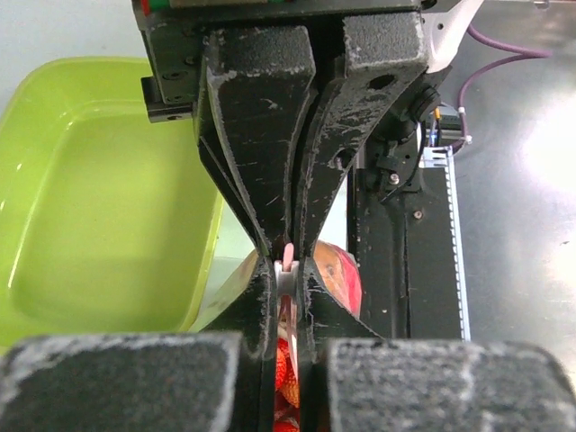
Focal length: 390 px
* **depth of the spot at (x=312, y=45):** 0.089 meters
* **the spot at (x=88, y=169)–the spot at (x=312, y=45) distance:** 0.510 meters
* **estimated 3D distance, the spot at (x=414, y=184) to the spot at (x=445, y=321):** 0.171 meters
* **the spot at (x=445, y=321) z distance from camera:** 0.437 meters
* **depth of the spot at (x=88, y=169):** 0.520 meters
* **depth reading for the spot at (x=309, y=285):** 0.113 meters
* **camera depth of the spot at (x=388, y=295):** 0.452 meters
* **the spot at (x=414, y=184) depth value:** 0.494 meters
